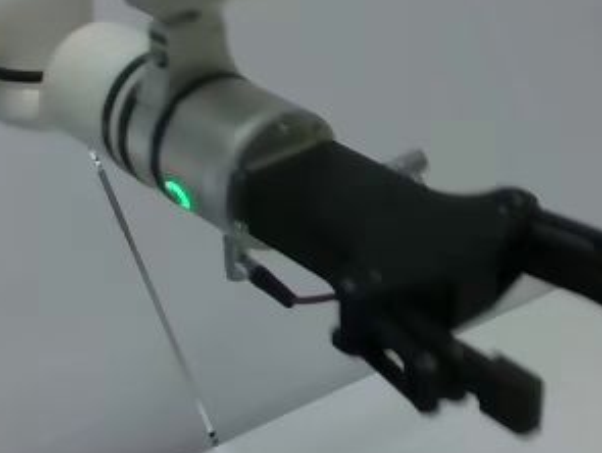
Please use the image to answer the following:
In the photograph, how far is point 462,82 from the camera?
3.014 ft

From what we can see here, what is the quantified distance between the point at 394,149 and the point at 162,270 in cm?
19.3

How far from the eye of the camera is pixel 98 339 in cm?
88.2

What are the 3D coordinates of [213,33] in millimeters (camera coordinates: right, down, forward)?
(-35, -78, 496)

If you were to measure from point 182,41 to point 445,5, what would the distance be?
0.455 meters

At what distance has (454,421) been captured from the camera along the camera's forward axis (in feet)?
2.530

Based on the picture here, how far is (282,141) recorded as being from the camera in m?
0.476

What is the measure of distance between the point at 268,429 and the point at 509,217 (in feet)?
1.572

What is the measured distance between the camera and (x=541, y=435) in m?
0.700

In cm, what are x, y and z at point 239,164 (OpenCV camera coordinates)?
(-2.3, -2.4, 47.0)

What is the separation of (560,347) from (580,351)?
2.5 centimetres

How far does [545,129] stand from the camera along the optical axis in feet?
3.080

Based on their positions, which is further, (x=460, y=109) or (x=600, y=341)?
(x=460, y=109)

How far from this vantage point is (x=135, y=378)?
89.2 cm

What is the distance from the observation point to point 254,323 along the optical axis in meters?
0.907

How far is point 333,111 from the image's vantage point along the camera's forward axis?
0.899 m

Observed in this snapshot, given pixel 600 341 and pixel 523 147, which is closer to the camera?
pixel 600 341

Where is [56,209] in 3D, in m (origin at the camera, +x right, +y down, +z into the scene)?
(-0.171, -0.012, 0.863)

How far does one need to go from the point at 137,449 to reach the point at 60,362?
0.284 feet

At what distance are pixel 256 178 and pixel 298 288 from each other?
0.446 m
